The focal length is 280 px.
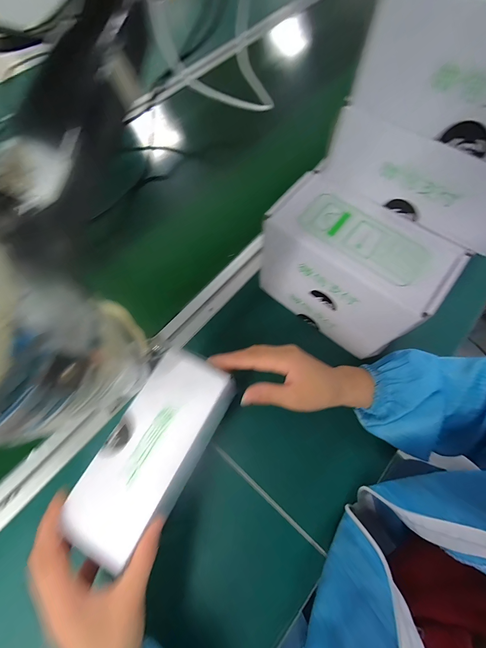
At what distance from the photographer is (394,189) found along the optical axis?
0.278 m

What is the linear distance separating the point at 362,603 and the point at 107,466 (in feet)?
0.780

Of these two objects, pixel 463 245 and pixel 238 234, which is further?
pixel 238 234

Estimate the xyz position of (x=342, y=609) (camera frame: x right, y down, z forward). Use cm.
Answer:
(8.0, 22.9, 22.6)

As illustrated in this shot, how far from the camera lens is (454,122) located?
0.692 feet

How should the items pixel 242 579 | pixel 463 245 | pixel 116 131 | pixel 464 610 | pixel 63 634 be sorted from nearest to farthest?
pixel 464 610
pixel 63 634
pixel 463 245
pixel 242 579
pixel 116 131

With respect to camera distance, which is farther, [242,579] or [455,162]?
[242,579]

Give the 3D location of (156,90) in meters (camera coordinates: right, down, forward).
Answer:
(-0.161, -0.435, 0.524)

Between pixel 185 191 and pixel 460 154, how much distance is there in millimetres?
478

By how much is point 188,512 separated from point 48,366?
0.307 meters

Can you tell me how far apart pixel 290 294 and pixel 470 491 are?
26.9 centimetres

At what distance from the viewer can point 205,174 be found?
0.557 meters

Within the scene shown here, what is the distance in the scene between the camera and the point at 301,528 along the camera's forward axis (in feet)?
1.039

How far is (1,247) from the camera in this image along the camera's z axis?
87 millimetres

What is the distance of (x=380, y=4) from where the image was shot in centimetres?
20.4

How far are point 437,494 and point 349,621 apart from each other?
131 mm

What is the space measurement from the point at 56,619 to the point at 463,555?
30.5 centimetres

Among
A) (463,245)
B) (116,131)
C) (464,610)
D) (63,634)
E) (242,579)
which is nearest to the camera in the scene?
(464,610)

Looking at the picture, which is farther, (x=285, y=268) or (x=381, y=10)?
(x=285, y=268)

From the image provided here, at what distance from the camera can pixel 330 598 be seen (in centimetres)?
23.9

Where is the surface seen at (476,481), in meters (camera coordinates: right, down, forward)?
(0.205, 0.139, 0.247)

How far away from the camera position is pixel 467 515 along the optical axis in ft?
0.761

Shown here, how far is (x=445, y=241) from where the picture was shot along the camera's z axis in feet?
0.928
